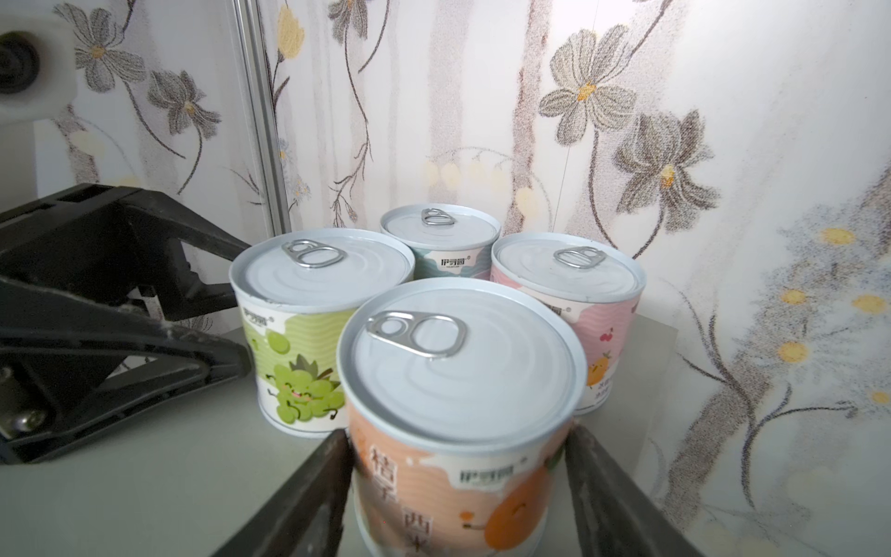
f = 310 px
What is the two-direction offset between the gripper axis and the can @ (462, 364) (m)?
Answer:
0.003 right, 0.022 up
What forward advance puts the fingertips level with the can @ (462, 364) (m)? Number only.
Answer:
0.009
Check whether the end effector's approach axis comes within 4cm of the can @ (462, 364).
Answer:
yes
